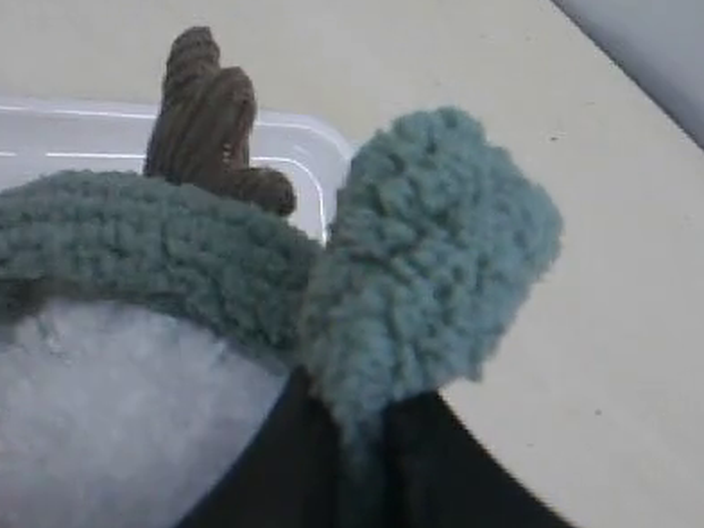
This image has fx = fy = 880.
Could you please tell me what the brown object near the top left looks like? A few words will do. A brown, ribbed plush antler shape
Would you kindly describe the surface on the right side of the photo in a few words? A plain, cream-coloured flat surface
I need the actual distance from pixel <301, 527> to the white fluff located at <52, 400>, not the on-screen one. Estimated: 6.7 centimeters.
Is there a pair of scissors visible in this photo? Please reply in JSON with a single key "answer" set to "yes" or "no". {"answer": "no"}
